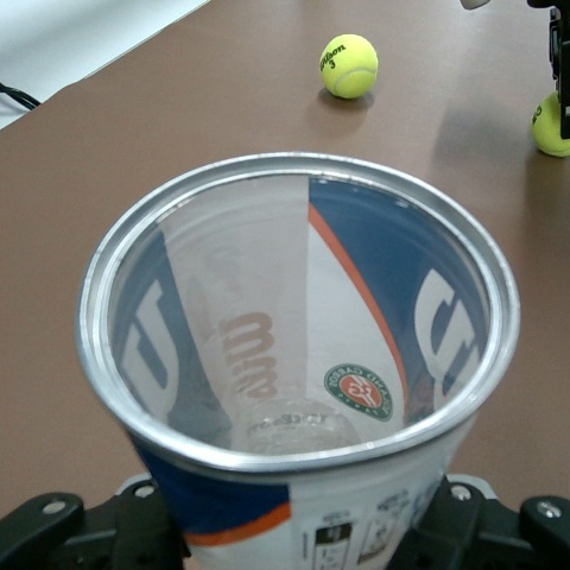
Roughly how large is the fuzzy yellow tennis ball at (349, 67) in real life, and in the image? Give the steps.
True size ≈ 6.6 cm
Opposite edges: (349, 35), (349, 97)
Size in the image = 97 − 35 = 62 px
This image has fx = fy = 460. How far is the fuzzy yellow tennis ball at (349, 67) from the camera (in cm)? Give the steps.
Distance = focal length × true size / size in the image = 460 × 6.6 / 62 = 49.0 cm
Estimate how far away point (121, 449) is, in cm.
26.1
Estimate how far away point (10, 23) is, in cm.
63.5
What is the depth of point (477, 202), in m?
0.43
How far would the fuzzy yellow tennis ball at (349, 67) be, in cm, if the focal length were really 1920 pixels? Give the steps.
Distance = focal length × true size / size in the image = 1920 × 6.6 / 62 = 204.4 cm
